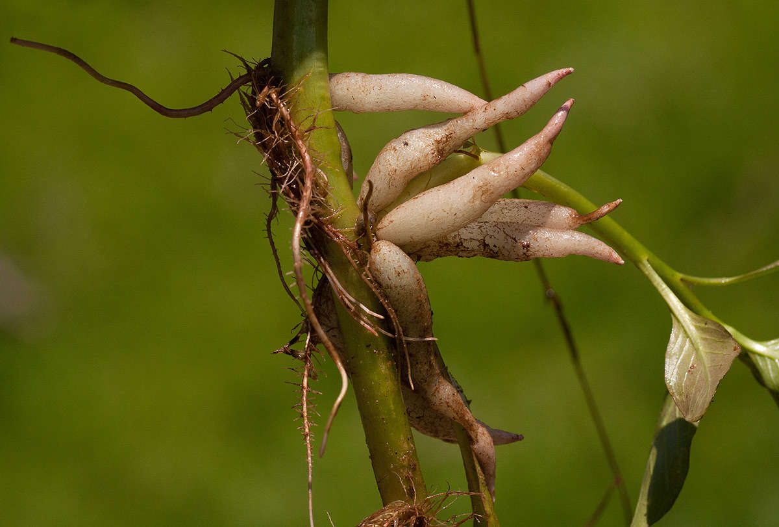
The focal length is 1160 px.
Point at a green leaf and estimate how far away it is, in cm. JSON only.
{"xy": [696, 361], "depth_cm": 25.3}
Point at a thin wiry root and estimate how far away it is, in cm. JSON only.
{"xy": [297, 264], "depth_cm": 22.4}
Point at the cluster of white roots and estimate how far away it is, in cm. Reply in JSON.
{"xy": [455, 223], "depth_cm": 23.1}
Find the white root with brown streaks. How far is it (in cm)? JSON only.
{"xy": [427, 352], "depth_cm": 24.3}
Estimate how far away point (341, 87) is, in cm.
24.2
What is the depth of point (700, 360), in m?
0.253
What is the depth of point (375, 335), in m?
0.241
